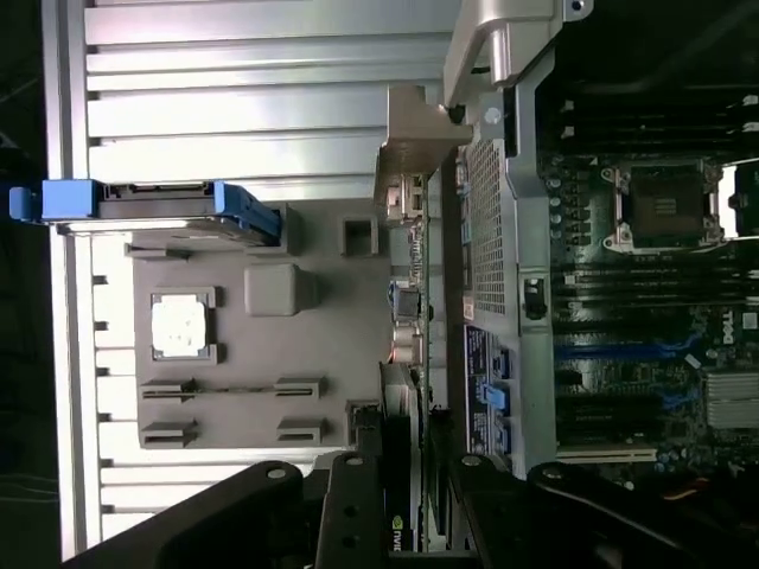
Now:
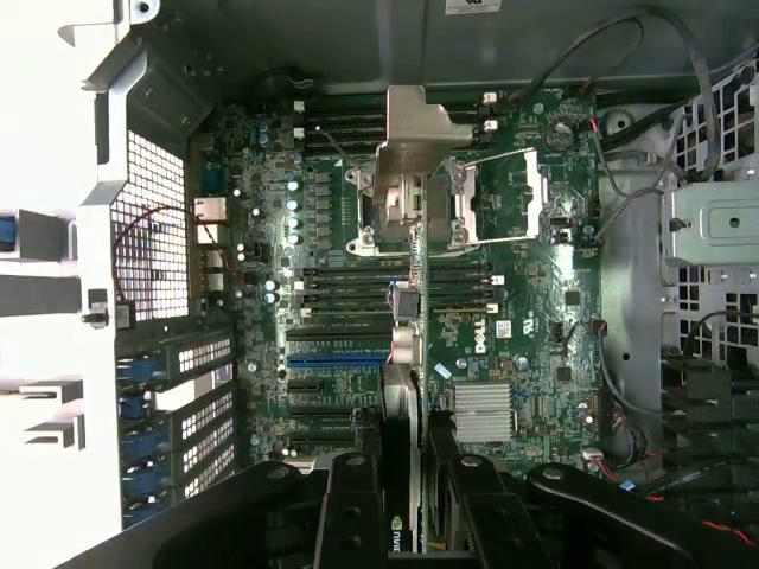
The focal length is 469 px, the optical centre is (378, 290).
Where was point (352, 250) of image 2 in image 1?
[609, 246]
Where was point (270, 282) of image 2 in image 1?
hidden
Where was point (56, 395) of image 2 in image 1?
[309, 391]
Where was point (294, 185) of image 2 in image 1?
[557, 182]
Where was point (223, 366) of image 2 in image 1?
hidden
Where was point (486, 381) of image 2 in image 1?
[735, 370]
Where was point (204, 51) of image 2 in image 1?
hidden
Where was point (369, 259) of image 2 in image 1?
[625, 254]
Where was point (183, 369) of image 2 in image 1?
hidden
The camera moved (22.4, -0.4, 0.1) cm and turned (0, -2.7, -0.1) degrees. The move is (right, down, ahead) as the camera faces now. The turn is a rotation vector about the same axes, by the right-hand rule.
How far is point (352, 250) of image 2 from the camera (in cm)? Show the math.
Same point in image 1: (609, 246)
Lens distortion: small
Without the rotation = (609, 246) rotated by (0, 2.7, 0.1) degrees = (637, 245)
Disparity in x = 637 - 352 = 285 px
Pixels from centre = 637 - 378 = 259 px
Depth = (focal length * move right - pixels from centre * move ahead) / disparity = (469 * 22.4 - 259 * 0.1) / 285 = (10505.6 - 25.9) / 285 = 10479.7 / 285 = 36.8 cm
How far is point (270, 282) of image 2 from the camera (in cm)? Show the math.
Same point in image 1: hidden, so can't triangulate
Depth by eye ≈ 36.4 cm
